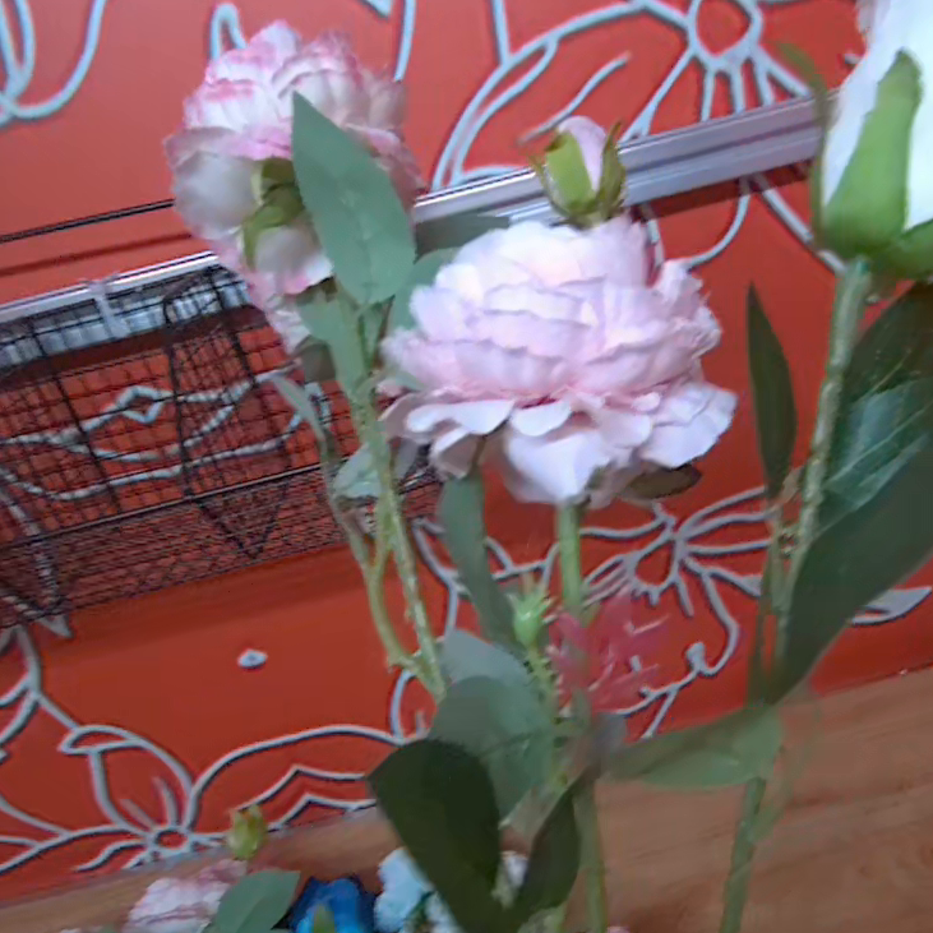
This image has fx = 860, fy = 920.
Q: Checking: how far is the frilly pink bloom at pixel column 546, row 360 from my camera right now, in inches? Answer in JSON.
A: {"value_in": 6.9}
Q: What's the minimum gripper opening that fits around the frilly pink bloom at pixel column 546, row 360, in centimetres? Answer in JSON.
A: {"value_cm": 6.8}
